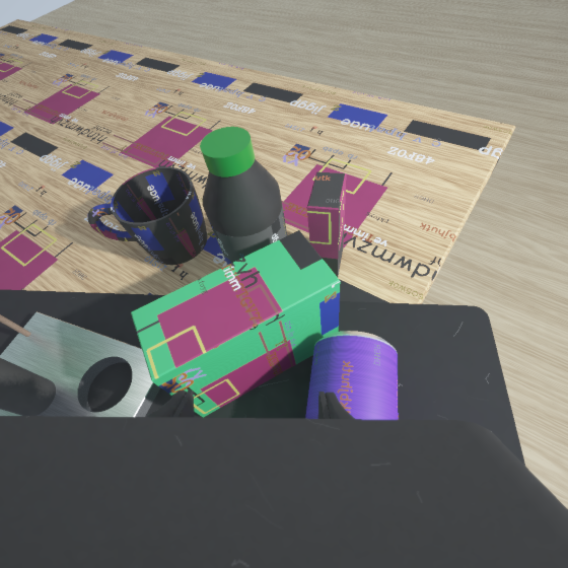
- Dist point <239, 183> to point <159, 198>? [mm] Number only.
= 157
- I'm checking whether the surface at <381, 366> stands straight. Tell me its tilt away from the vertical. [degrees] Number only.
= 55
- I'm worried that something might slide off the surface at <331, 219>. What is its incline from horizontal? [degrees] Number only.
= 90
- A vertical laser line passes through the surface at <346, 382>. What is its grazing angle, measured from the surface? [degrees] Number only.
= 80
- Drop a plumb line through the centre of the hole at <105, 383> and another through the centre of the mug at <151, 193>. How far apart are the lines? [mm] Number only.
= 147
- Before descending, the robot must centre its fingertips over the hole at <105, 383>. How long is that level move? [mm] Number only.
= 143
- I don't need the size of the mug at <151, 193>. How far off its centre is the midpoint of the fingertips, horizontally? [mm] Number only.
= 220
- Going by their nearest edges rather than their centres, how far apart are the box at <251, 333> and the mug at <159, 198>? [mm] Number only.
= 89
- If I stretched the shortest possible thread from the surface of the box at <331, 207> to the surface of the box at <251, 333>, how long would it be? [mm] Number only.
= 21
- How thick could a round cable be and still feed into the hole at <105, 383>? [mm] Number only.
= 41
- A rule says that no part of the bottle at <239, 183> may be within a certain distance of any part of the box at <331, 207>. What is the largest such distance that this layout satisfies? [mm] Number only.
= 19
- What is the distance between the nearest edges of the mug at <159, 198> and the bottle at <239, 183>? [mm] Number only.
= 35
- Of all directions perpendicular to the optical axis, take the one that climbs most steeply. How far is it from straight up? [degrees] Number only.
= 56
